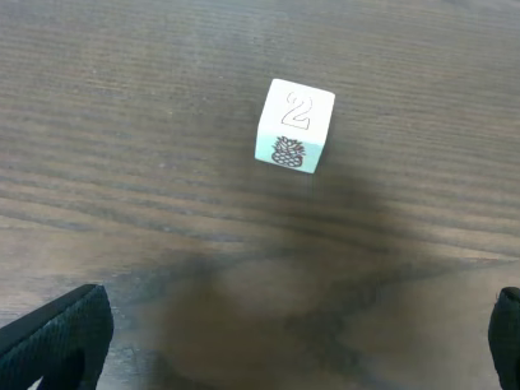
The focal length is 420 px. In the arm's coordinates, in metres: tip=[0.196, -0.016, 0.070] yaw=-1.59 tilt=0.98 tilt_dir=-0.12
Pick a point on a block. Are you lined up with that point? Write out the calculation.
Block: pixel (296, 117)
Spot straight below the gripper: (264, 345)
Error right in the image ≈ 0.007 m
Error up in the image ≈ 0.089 m
Image right, in the arm's axes = (cos(yaw), sin(yaw)) = (cos(-1.59), sin(-1.59)) = (-0.019, -1.000)
Image up, in the arm's axes = (-sin(yaw), cos(yaw)) = (1.000, -0.019)
Move = error right × image right + error up × image up = 0.007 × (-0.019, -1.000) + 0.089 × (1.000, -0.019) = (0.089, -0.009) m
Goal = tip + move = (0.196, -0.016) + (0.089, -0.009) = (0.285, -0.025) m
Distance to move = √(0.089² + (-0.009)²) = 0.089 m
Lined up (within 0.02 m)? 0.089 ≥ 0.02, so no
